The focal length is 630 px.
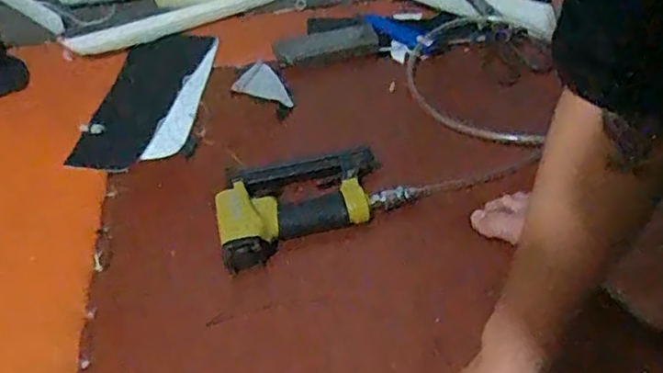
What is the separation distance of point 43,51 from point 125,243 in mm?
393

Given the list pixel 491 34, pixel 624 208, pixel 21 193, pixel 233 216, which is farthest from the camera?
pixel 491 34

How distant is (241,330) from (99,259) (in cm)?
18.8

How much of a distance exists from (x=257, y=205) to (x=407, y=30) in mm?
405

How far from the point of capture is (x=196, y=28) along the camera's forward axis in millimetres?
968

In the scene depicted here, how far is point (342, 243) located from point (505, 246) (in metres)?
0.177

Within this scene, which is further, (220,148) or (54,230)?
(220,148)

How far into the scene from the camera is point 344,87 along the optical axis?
0.888m

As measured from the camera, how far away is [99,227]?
738 mm

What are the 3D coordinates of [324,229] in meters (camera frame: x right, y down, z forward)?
(-0.008, 0.048, 0.717)

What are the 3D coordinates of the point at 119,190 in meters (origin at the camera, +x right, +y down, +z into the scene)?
(-0.259, 0.005, 0.775)

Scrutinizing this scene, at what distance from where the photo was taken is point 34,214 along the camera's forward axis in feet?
2.449

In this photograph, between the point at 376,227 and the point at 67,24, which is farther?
the point at 67,24

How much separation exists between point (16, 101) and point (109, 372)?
1.477 feet

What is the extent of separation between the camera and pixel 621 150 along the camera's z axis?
43.3 centimetres

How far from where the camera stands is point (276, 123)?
2.778ft

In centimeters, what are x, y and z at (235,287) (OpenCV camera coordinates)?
(-10.2, 10.7, 67.4)

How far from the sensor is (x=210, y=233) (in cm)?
72.6

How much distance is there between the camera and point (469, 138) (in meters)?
0.796

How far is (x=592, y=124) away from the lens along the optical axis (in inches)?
17.11

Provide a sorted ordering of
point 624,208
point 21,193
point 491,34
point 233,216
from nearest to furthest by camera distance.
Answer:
point 624,208 → point 233,216 → point 21,193 → point 491,34

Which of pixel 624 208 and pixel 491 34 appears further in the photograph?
pixel 491 34

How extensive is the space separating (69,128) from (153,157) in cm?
12.6
